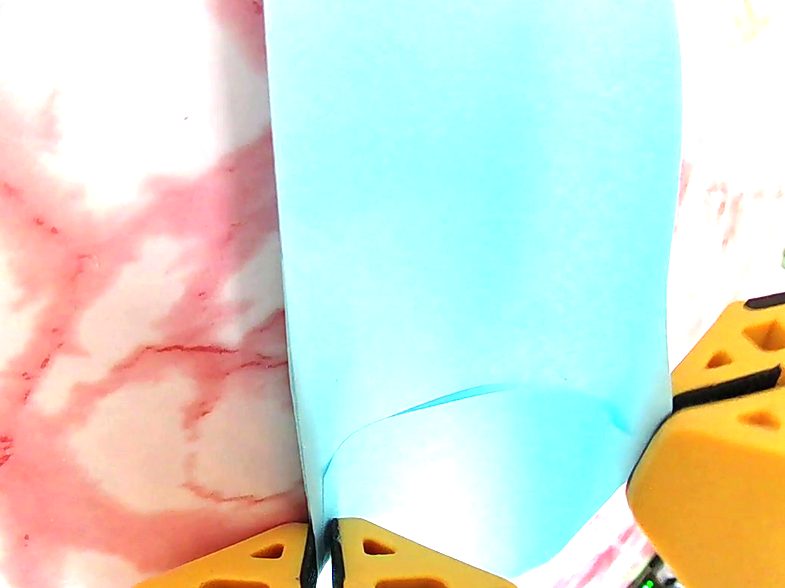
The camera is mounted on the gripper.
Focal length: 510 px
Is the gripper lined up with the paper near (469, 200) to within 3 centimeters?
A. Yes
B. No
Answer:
B
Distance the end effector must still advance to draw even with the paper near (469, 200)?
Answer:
2.3 centimeters
